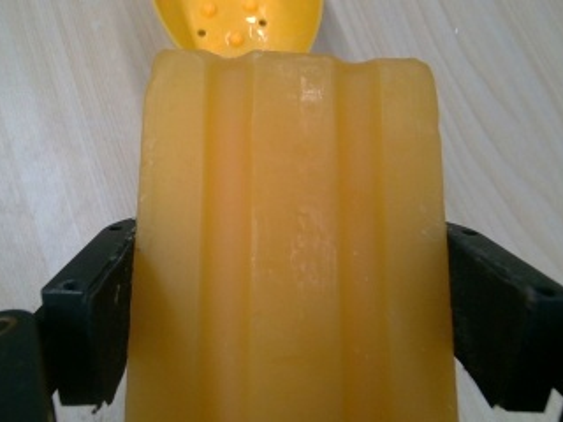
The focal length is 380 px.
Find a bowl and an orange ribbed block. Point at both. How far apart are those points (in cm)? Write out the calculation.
Bowl: at (238, 23), depth: about 20.1 cm
Orange ribbed block: at (289, 238), depth: about 7.9 cm
Gap across the image: about 10.5 cm
Depth gap = 20.1 - 7.9 = 12.2 cm
Total distance = sqrt(gap across the image^2 + depth gap^2) = sqrt(10.5^2 + 12.2^2) = 16.1 cm
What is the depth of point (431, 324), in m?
0.078
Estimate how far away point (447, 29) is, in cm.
23.1
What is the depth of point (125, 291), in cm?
7.7
